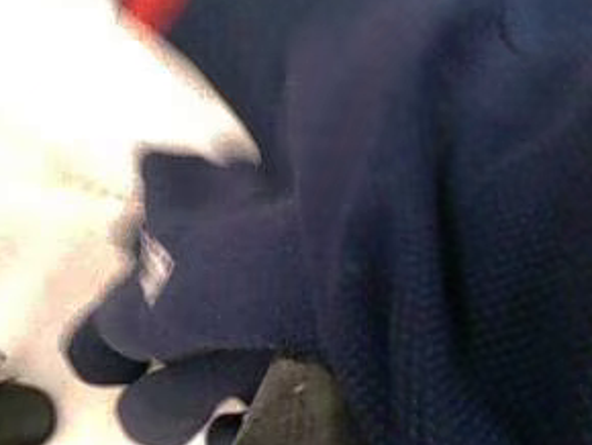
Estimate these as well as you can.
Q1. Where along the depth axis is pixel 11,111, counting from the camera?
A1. ~78.9 centimeters

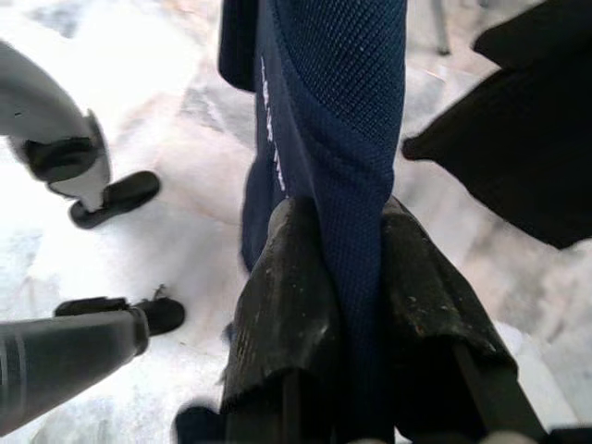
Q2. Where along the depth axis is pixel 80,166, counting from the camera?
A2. ~45.4 centimeters

